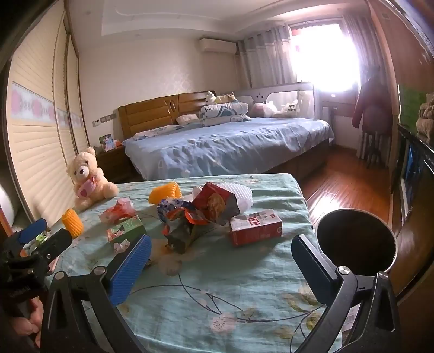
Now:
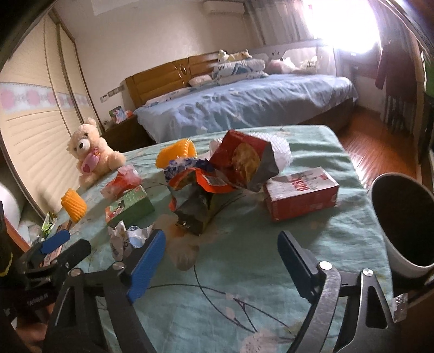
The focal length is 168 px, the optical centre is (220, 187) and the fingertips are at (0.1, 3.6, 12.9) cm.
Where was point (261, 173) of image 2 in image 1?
[227, 213]
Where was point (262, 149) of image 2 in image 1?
[227, 198]
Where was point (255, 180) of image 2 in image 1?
[222, 218]
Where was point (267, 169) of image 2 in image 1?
[233, 211]
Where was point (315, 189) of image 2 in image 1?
[263, 224]
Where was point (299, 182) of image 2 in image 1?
[253, 219]
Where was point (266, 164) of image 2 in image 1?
[231, 207]
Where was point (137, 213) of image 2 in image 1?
[134, 236]
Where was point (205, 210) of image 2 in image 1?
[188, 235]
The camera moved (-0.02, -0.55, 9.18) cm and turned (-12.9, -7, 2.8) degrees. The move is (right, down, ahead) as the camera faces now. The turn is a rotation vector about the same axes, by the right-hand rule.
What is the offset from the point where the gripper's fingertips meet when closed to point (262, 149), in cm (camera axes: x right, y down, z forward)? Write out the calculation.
Match in image 1: (227, 198)
Lens distortion: too large to triangulate
Estimated depth ≈ 16.0 cm
Right of the camera ≈ 4.2 cm
Down from the camera ≈ -3.7 cm
From the fingertips = (right, down, depth) − fingertips = (4.2, -3.7, 16.0) − (0.1, 3.6, 12.9) = (4.1, -7.3, 3.1) cm
Would closing now pinch that exact spot? no
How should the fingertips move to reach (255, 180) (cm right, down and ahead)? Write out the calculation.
Match in image 1: (222, 218)
Lens distortion: small
Without the rotation = (222, 218) rotated by (12.9, 7, -2.8) degrees = (243, 179)
Parallax in x = 243 − 255 = -12 px
Pixels from centre = 243 − 220 = 23 px
Depth = (focal length × move right − pixels from centre × move ahead) / parallax = (168 × (-0.02) − 23 × 9.18) / (-12) = (-3.36 − 211.14) / (-12) = -214.5 / (-12) = 17.9 cm
Right of the camera ≈ 3.8 cm
Down from the camera ≈ -0.6 cm
From the fingertips = (right, down, depth) − fingertips = (3.8, -0.6, 17.9) − (0.1, 3.6, 12.9) = (3.7, -4.2, 5.0) cm
Would closing now pinch that exact spot? no
